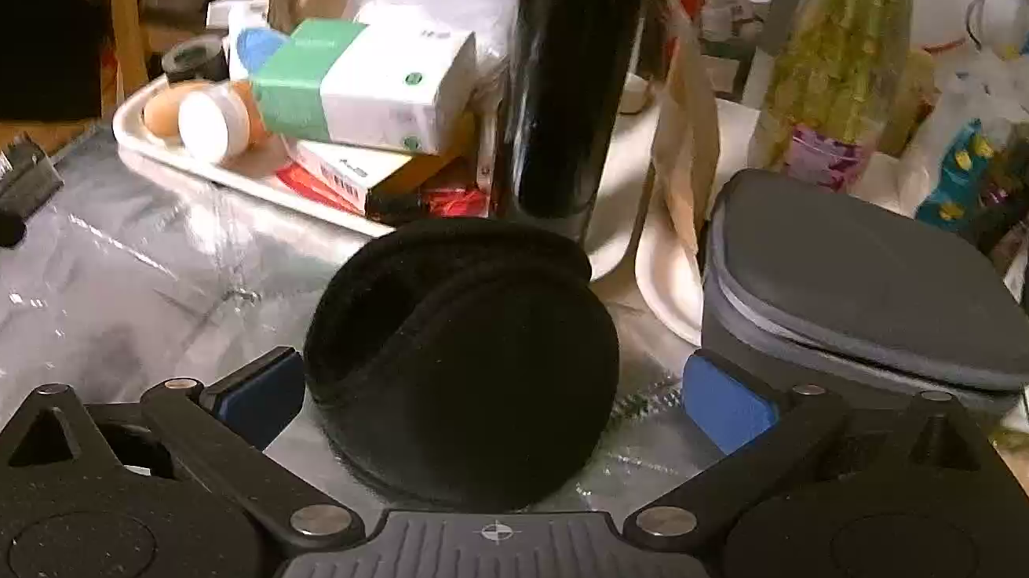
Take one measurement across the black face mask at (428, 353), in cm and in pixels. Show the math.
Actual size: about 14.7 cm
Opposite edges: (311, 326), (613, 397)
Apparent size = sqrt((613 - 311)^2 + (397 - 326)^2) = 310 px
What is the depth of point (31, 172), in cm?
21.8
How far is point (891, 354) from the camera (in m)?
0.222
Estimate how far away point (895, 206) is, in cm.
42.9
